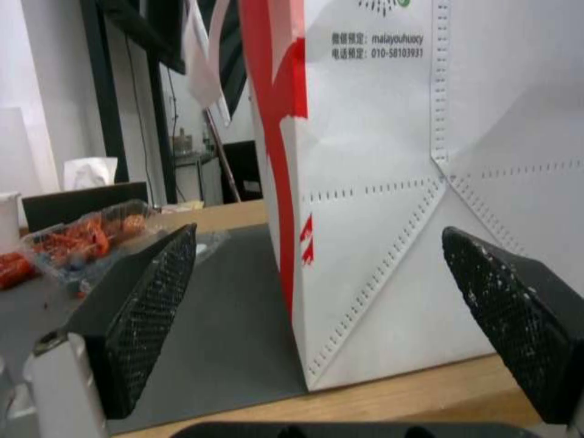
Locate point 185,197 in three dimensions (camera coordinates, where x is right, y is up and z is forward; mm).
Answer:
(-665, 94, 1833)

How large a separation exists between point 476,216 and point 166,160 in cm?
143.8

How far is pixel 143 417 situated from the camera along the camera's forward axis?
0.188m

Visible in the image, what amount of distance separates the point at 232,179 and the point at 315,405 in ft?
8.194

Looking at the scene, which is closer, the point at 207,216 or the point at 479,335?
the point at 479,335

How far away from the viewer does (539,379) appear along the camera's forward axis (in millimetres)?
77

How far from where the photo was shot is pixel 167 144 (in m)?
1.404

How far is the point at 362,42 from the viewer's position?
0.155 metres

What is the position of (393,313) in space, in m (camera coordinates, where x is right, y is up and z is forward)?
(0.061, -0.044, 0.177)

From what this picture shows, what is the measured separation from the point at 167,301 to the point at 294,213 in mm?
94

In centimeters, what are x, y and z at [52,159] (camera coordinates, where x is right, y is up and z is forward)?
(-61.1, 11.1, 73.8)

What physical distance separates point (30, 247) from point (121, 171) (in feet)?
1.851

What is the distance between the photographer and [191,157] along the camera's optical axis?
183.6 cm

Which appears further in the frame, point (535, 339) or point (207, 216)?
point (207, 216)

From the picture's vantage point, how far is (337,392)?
18.1cm

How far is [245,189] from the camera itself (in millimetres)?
2770

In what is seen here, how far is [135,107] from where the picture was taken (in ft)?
3.730

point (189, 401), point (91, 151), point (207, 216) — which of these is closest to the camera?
point (189, 401)

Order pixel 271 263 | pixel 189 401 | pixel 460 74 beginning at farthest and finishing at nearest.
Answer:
pixel 271 263 > pixel 189 401 > pixel 460 74

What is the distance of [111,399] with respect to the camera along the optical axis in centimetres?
7.3

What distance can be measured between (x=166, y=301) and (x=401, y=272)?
13.3cm

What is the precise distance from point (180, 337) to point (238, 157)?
2.555m

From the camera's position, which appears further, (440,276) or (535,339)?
(440,276)
